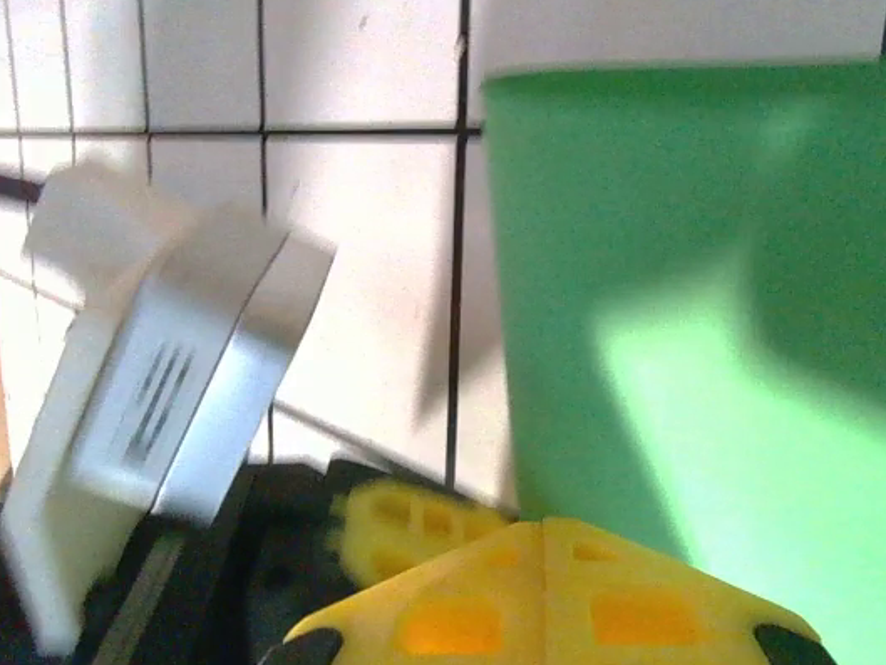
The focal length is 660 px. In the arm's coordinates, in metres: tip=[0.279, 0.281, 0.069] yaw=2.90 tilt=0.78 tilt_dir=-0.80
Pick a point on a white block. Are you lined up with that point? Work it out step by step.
White block: pixel (161, 391)
Spot straight below the gripper: (719, 459)
Gap right in the picture ≈ -0.047 m
Gap up in the picture ≈ 0.023 m
Picture right, in the arm's axes = (cos(yaw), sin(yaw)) = (cos(2.90), sin(2.90)) = (-0.971, 0.239)
Picture up, in the arm's axes = (-sin(yaw), cos(yaw)) = (-0.239, -0.971)
Move = gap right * picture right + gap up * picture up = -0.047 * (-0.971, 0.239) + 0.023 * (-0.239, -0.971) = (0.040, -0.034) m
Goal = tip + move = (0.279, 0.281) + (0.040, -0.034) = (0.319, 0.247) m
Length of the move = sqrt(0.040^2 + (-0.034)^2) = 0.052 m
Lined up (within 0.02 m)? 0.052 >= 0.02, so no
